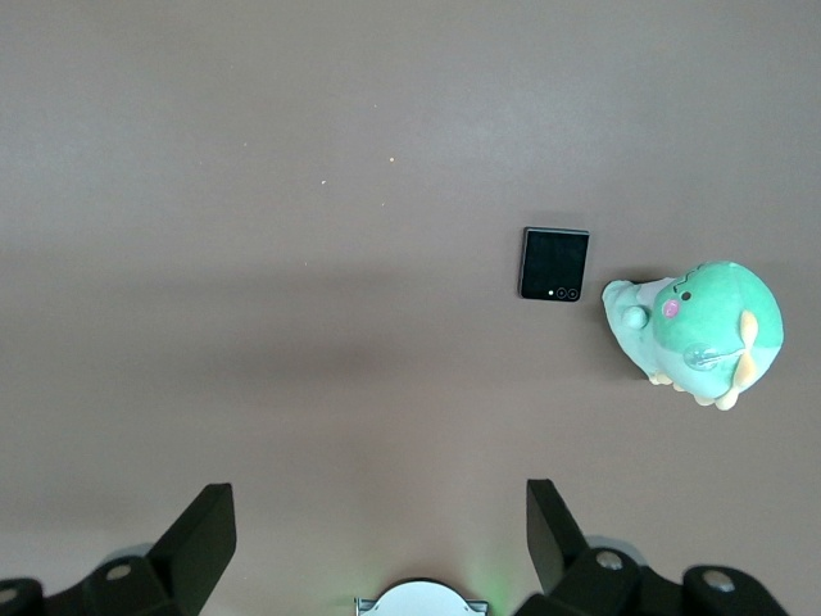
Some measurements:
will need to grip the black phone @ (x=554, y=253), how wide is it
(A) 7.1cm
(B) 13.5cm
A
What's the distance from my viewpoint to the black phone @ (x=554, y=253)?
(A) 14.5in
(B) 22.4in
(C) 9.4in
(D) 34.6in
B
